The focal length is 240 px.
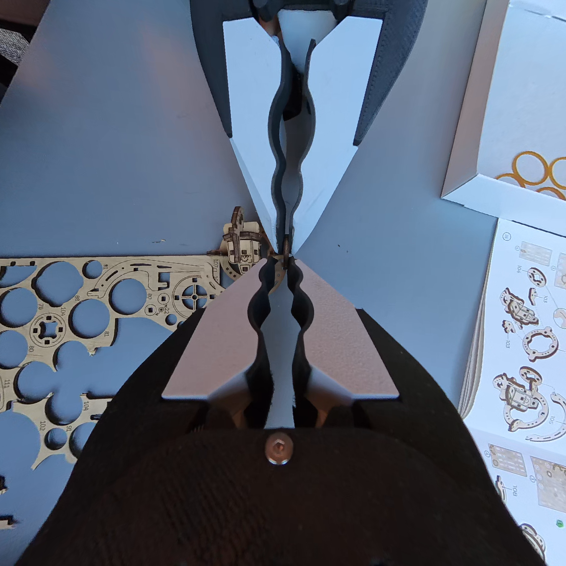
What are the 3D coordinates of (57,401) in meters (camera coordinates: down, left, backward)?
(0.077, 0.147, -0.154)

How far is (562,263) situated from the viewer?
0.179m

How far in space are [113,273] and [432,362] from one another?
0.759 feet

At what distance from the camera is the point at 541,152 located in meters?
0.188

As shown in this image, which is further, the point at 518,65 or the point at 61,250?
the point at 518,65

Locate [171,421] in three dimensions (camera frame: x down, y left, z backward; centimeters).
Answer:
(3.4, 2.7, -5.9)

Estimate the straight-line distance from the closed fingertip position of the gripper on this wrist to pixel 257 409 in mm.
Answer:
100

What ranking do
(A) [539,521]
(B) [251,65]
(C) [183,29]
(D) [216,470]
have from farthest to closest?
(C) [183,29] → (A) [539,521] → (B) [251,65] → (D) [216,470]

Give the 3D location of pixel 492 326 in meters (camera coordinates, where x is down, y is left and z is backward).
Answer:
(0.031, -0.147, -0.167)

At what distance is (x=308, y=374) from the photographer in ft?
0.231

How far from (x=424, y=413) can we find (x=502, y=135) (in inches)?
9.46

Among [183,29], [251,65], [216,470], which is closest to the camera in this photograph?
[216,470]

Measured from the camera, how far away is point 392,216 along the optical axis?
0.178 meters

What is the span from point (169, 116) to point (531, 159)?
282 mm

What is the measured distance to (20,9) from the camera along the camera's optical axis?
0.862ft

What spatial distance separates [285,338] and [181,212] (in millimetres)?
117

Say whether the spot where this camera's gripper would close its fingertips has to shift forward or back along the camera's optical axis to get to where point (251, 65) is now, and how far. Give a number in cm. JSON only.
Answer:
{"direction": "back", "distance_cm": 5.2}

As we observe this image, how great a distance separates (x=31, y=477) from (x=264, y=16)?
28.1cm

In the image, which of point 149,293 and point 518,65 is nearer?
point 149,293

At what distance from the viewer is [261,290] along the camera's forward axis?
0.348ft

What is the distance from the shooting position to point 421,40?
0.193m

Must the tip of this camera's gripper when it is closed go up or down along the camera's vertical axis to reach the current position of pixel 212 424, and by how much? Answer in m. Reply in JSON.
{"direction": "down", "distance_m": 0.047}

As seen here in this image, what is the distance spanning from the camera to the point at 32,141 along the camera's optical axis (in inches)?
6.69

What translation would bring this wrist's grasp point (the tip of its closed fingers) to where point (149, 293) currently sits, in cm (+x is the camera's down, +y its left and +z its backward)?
(2.0, 9.0, -0.9)

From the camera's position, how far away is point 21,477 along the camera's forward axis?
14.9 centimetres

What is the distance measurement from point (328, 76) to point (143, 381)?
0.130 meters
